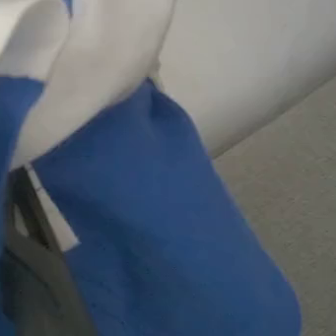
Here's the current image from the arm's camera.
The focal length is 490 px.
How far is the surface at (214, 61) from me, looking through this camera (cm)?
48.5 cm.
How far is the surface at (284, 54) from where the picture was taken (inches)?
21.4 in.
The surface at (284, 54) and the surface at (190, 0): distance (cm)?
16.6 cm.
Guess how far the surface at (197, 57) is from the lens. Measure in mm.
467 mm.
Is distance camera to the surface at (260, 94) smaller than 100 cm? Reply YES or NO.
YES.
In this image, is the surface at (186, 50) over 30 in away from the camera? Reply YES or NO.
NO.
